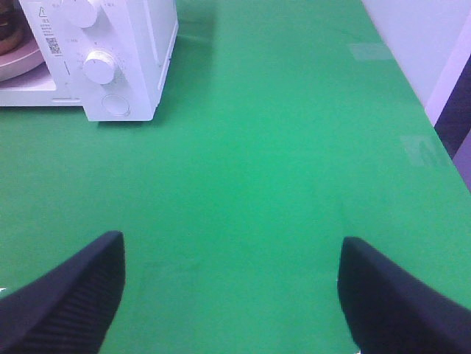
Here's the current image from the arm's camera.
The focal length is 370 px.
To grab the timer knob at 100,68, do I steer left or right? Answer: That's left.
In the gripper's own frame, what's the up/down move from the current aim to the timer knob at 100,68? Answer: Estimate: 0.021 m up.
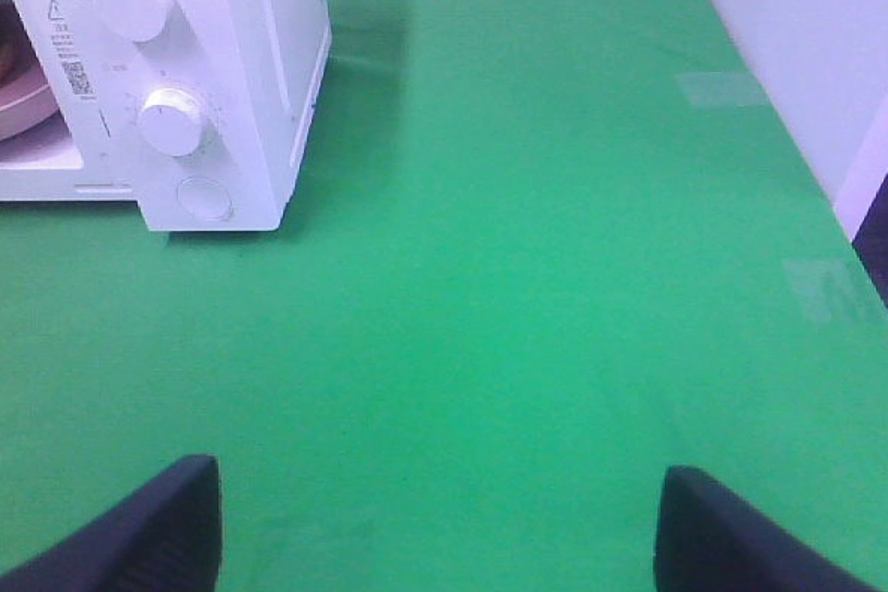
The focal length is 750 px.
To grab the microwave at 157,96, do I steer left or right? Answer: That's left.
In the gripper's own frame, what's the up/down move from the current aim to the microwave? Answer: Estimate: 0.036 m up.
